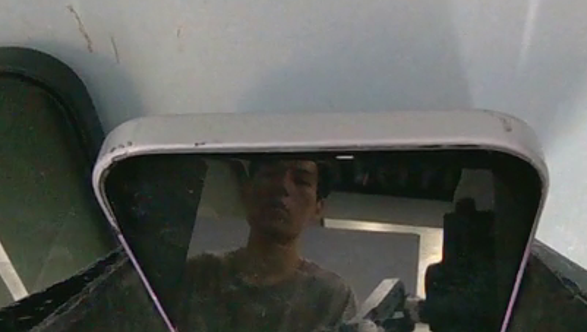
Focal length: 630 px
Q1. How far into the scene is point (586, 72), counting from the camera?
A1. About 125 mm.

Q2. Need depth of point (32, 41) from the camera.
A2. About 122 mm.

Q3. If you stretched a string from point (401, 78) straight to point (32, 41), how long would it be?
A3. About 72 mm.

Q4. From the viewpoint of this shot, is point (182, 225) under 200 mm away?
A4. Yes.

Q5. How much distance separates the camera from point (401, 78)?
A5. About 127 mm.

Q6. what depth is point (494, 32) at
A6. About 120 mm.

